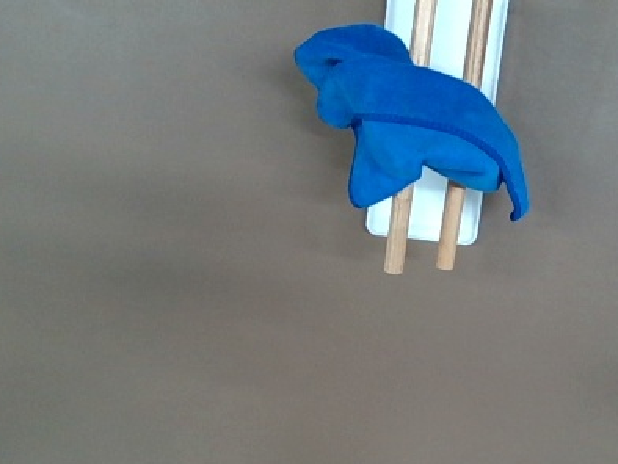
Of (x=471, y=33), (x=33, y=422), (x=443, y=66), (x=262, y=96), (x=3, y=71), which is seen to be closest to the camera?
(x=471, y=33)

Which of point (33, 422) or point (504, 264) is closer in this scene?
point (504, 264)

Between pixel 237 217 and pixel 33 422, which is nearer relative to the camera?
pixel 237 217

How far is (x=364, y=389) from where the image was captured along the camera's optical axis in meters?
0.616

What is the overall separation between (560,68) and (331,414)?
1.332 feet

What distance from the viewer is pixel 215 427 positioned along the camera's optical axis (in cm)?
65.3

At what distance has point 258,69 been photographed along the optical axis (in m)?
0.574

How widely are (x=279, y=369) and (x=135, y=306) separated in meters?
0.160

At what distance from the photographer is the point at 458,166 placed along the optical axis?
0.398 m

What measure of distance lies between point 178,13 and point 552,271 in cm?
42.3

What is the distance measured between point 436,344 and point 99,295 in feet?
1.135

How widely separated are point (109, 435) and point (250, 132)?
364 mm

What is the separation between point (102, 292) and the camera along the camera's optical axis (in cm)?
64.4

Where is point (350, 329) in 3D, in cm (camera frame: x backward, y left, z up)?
(-60.6, -4.2, -9.8)

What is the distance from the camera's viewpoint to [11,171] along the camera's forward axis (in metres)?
0.635

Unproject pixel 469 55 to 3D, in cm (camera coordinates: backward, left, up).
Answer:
(-43.9, -11.8, 12.9)

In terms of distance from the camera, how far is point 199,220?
2.005 ft

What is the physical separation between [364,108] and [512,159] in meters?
0.113

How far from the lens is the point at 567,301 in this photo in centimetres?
56.3

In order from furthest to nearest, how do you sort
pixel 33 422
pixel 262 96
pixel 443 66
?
1. pixel 33 422
2. pixel 262 96
3. pixel 443 66

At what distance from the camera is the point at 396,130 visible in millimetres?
405

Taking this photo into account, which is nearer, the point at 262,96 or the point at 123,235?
the point at 262,96

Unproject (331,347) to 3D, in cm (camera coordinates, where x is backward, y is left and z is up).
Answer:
(-61.4, -2.4, -11.7)
